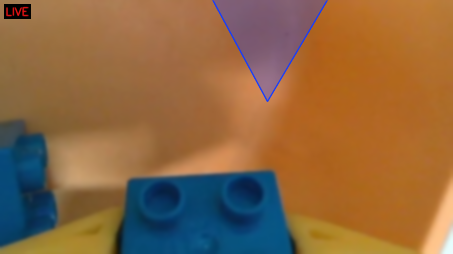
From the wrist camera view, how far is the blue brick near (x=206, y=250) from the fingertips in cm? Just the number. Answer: 2.2
